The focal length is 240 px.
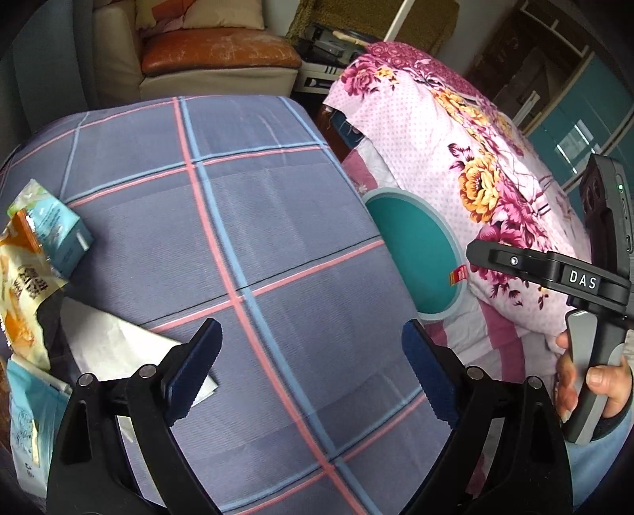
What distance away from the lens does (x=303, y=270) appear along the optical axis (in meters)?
0.212

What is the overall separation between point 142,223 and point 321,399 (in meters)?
0.213

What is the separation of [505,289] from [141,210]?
0.542 meters

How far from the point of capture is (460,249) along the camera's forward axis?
15.19 inches

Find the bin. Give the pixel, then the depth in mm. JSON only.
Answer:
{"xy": [416, 253], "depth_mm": 476}

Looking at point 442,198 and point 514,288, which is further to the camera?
point 442,198

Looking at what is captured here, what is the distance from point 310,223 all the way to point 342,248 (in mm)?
40

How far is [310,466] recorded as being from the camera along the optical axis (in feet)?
0.450

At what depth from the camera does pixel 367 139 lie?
556mm

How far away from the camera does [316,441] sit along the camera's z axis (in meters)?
0.148

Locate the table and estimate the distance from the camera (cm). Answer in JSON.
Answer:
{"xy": [258, 198], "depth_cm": 23.1}

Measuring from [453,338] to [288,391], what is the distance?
1.471ft

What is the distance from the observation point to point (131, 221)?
178 millimetres

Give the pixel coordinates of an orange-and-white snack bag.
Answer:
(19, 285)

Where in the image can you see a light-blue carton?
(60, 230)

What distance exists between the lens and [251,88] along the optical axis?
774 millimetres

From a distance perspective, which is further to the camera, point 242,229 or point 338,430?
point 242,229

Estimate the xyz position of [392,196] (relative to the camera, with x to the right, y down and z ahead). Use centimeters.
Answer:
(14.4, -10.8, 40.2)

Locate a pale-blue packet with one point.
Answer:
[27, 420]

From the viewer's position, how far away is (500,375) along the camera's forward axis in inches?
13.80

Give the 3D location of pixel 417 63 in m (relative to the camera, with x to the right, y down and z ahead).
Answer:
(0.315, -0.569, 0.488)

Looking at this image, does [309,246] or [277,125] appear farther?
[277,125]
